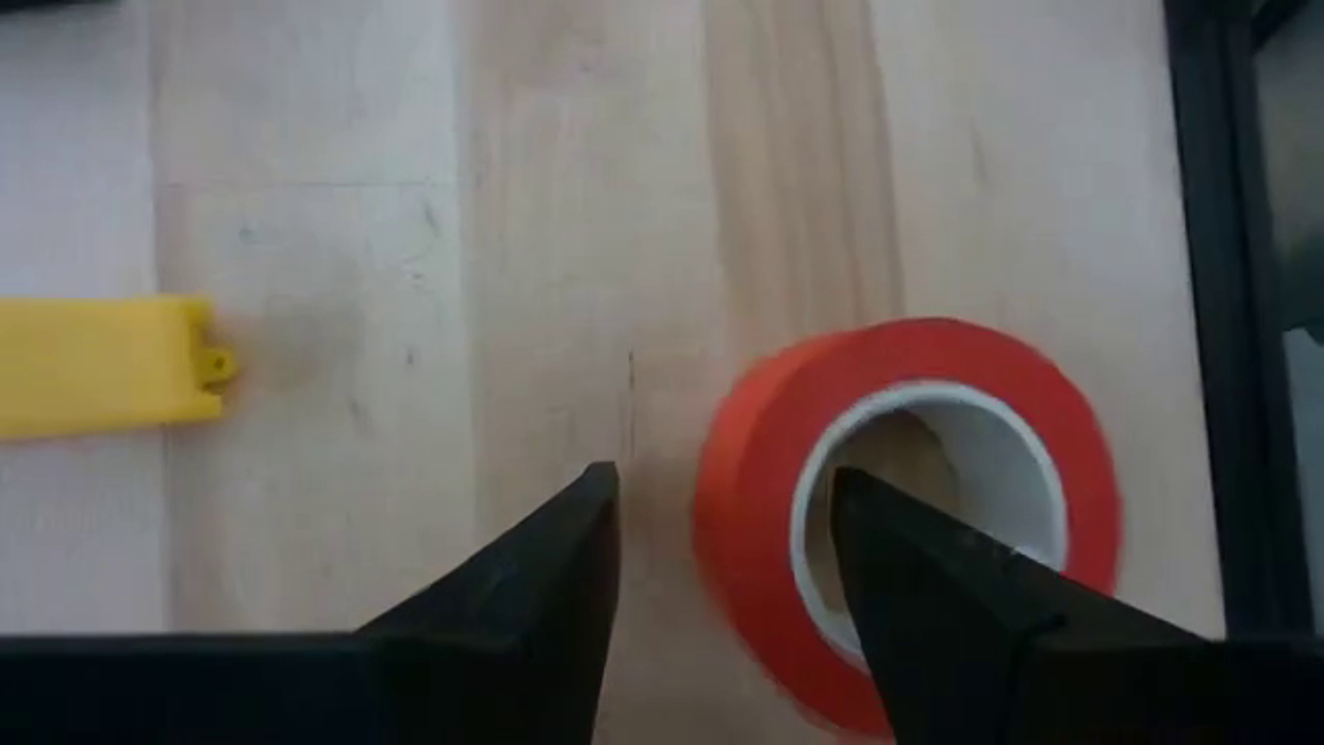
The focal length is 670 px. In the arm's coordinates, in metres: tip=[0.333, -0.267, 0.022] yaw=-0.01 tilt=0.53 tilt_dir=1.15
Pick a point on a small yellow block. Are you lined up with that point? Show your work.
Small yellow block: at (104, 371)
Where the gripper would land: (729, 496)
Error right in the image: about -0.089 m
Error up in the image: about 0.017 m
Image right, in the arm's axes = (cos(yaw), sin(yaw)) = (cos(-0.01), sin(-0.01)) = (1.000, -0.010)
Image up, in the arm's axes = (-sin(yaw), cos(yaw)) = (0.010, 1.000)
Move = error right * image right + error up * image up = -0.089 * (1.000, -0.010) + 0.017 * (0.010, 1.000) = (-0.089, 0.018) m
New position = tip + move = (0.333, -0.267) + (-0.089, 0.018) = (0.244, -0.249) m
Distance to move = sqrt((-0.089)^2 + 0.018^2) = 0.091 m
Lined up (within 0.02 m)? 0.091 >= 0.02, so no
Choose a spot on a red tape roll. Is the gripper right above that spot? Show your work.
Red tape roll: at (927, 352)
Where the gripper would land: (729, 496)
Error right in the image: about 0.025 m
Error up in the image: about 0.021 m
Image right, in the arm's axes = (cos(yaw), sin(yaw)) = (cos(-0.01), sin(-0.01)) = (1.000, -0.010)
Image up, in the arm's axes = (-sin(yaw), cos(yaw)) = (0.010, 1.000)
Move = error right * image right + error up * image up = 0.025 * (1.000, -0.010) + 0.021 * (0.010, 1.000) = (0.025, 0.021) m
New position = tip + move = (0.333, -0.267) + (0.025, 0.021) = (0.358, -0.246) m
Distance to move = sqrt(0.025^2 + 0.021^2) = 0.033 m
Lined up (within 0.02 m)? 0.033 >= 0.02, so no
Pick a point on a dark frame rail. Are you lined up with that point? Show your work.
Dark frame rail: at (1242, 311)
Where the gripper would land: (729, 496)
Error right in the image: about 0.113 m
Error up in the image: about 0.036 m
Image right, in the arm's axes = (cos(yaw), sin(yaw)) = (cos(-0.01), sin(-0.01)) = (1.000, -0.010)
Image up, in the arm's axes = (-sin(yaw), cos(yaw)) = (0.010, 1.000)
Move = error right * image right + error up * image up = 0.113 * (1.000, -0.010) + 0.036 * (0.010, 1.000) = (0.113, 0.035) m
New position = tip + move = (0.333, -0.267) + (0.113, 0.035) = (0.446, -0.232) m
Distance to move = sqrt(0.113^2 + 0.035^2) = 0.118 m
Lined up (within 0.02 m)? 0.118 >= 0.02, so no
